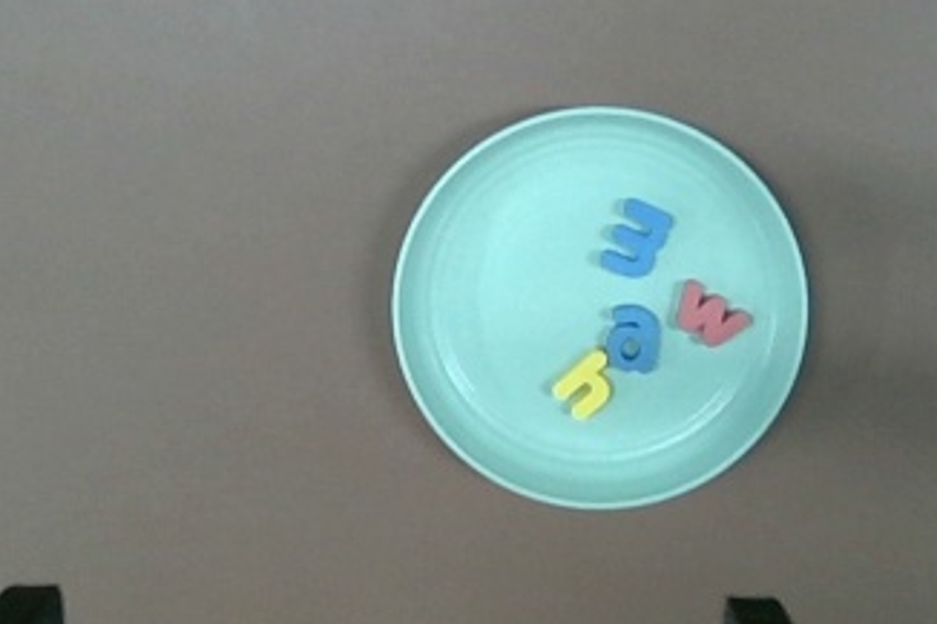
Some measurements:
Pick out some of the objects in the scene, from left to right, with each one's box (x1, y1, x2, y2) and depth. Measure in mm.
1. turquoise plate: [394, 106, 808, 509], 563 mm
2. yellow letter: [552, 348, 612, 420], 560 mm
3. blue letter: [601, 198, 673, 279], 550 mm
4. blue letter: [606, 305, 661, 374], 559 mm
5. red letter: [675, 279, 753, 348], 550 mm

